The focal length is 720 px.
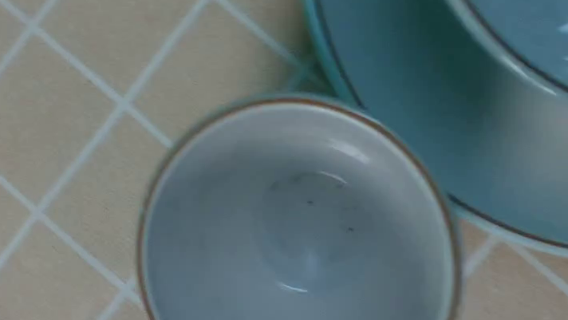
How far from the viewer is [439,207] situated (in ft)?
0.493

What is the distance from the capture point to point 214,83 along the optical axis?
0.231m

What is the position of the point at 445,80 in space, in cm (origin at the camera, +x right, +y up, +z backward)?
(4.8, 2.4, -21.6)

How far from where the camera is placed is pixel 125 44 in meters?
0.235

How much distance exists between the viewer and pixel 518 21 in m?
0.215

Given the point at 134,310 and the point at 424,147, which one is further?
the point at 134,310

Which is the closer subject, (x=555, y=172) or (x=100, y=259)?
(x=555, y=172)

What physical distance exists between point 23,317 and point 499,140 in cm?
16.3

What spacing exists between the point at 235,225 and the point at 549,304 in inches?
3.89

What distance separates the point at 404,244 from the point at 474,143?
0.190 feet

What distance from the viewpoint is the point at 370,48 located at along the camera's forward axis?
213 millimetres

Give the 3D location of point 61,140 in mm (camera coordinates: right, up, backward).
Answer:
(-73, 6, -237)

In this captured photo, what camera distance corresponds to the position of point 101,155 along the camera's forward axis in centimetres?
23.6

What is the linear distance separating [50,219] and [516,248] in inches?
5.88

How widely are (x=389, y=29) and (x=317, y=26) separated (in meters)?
0.022

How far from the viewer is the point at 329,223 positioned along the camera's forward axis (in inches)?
8.75

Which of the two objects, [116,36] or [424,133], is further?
[116,36]

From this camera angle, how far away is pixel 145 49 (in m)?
0.234

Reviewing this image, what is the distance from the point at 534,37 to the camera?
21.5 cm

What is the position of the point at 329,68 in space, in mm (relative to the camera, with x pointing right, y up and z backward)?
(13, 26, -208)
